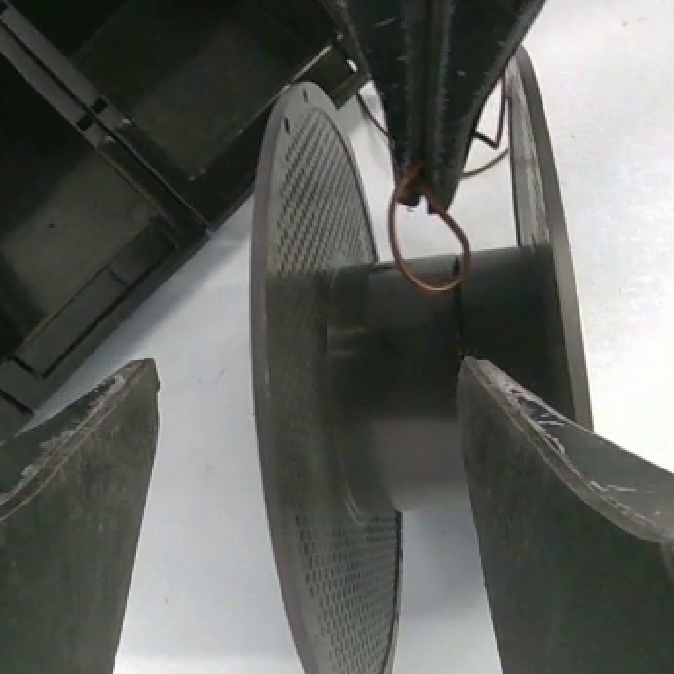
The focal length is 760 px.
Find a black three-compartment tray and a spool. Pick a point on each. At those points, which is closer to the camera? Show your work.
Black three-compartment tray: at (47, 147), depth ≈ 44.0 cm
Spool: at (359, 351), depth ≈ 22.4 cm
Comparison: 22.4 < 44.0
Closer: spool
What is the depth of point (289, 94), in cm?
21.3
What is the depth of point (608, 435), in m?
0.324
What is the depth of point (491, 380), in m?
0.132
